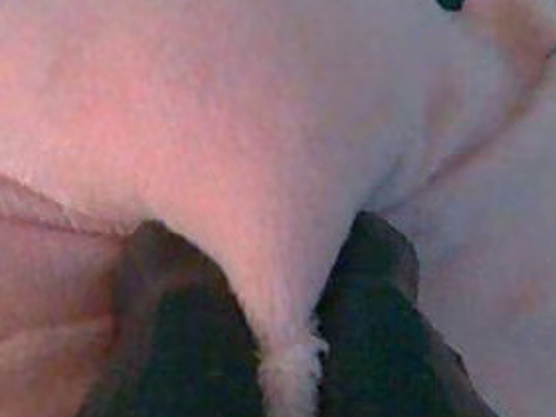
Prompt: Between the spot at column 382, row 348 and the spot at column 491, row 212, what's closest to the camera?
Response: The spot at column 382, row 348.

Prompt: From this vantage point, how far off is the spot at column 155, row 263, in m?
Response: 0.078 m.

Prompt: How far from the camera would you say the spot at column 289, row 176 is, in m?
Response: 0.078 m.

Prompt: What distance separates the spot at column 44, row 265 from the camera, in m?
Response: 0.094 m.

Prompt: From this vantage point, how far off is the spot at column 137, row 151, in m?
Response: 0.088 m.

Prompt: depth from camera for the spot at column 54, row 313
Use m.
Response: 0.092 m.

Prompt: dist the spot at column 155, row 263 to the spot at column 491, row 212, in m?
Response: 0.054 m.

